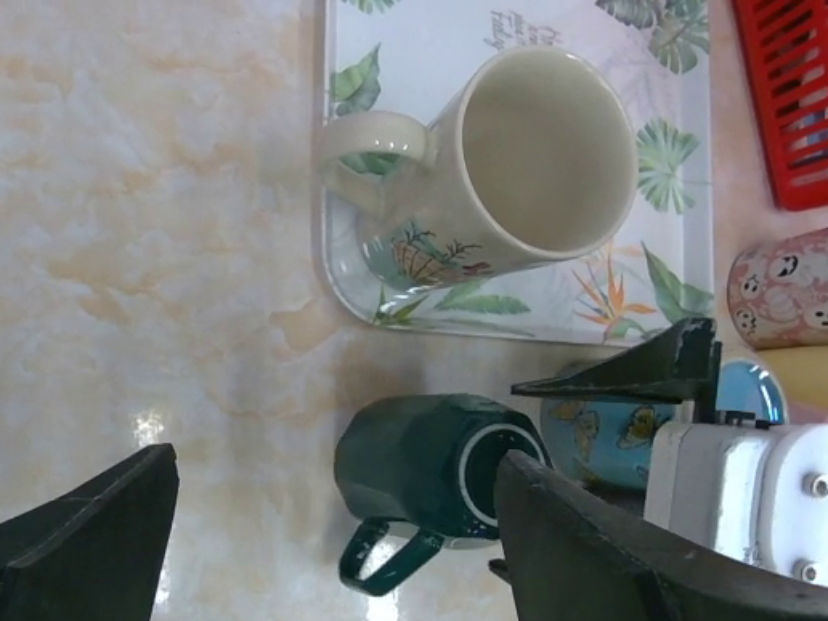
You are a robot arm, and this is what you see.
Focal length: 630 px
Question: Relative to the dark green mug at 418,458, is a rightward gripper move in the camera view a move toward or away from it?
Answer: Toward.

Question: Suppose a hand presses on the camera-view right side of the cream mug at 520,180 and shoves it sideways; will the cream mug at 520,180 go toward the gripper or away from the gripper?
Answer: Toward the gripper.

